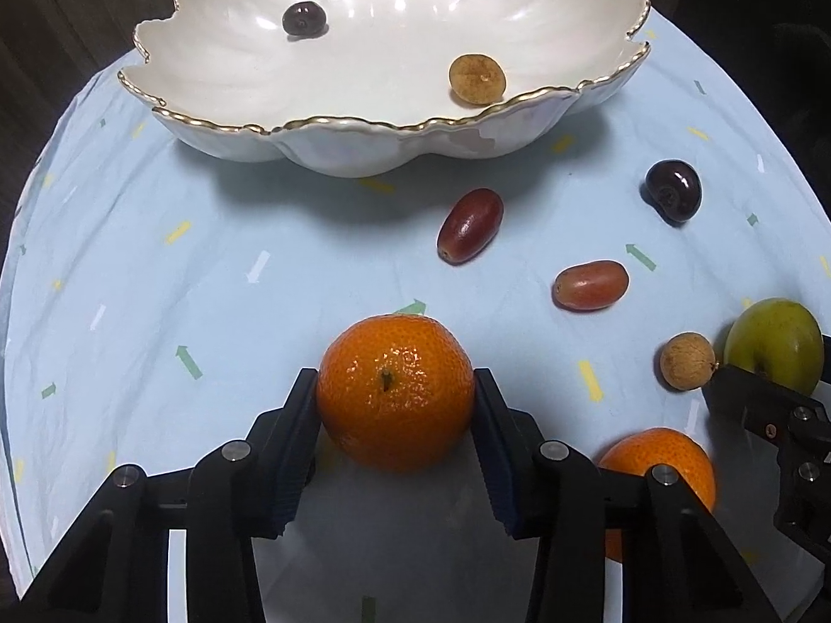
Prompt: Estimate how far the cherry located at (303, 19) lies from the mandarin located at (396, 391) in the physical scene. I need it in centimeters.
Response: 23.8 centimeters

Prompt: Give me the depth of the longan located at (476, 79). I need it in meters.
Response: 0.162 meters

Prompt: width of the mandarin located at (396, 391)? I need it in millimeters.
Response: 43 millimeters

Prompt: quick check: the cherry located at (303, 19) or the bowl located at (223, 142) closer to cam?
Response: the bowl

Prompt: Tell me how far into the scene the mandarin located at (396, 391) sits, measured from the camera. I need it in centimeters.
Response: 9.4 centimeters

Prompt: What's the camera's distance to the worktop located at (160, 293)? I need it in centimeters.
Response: 15.5 centimeters

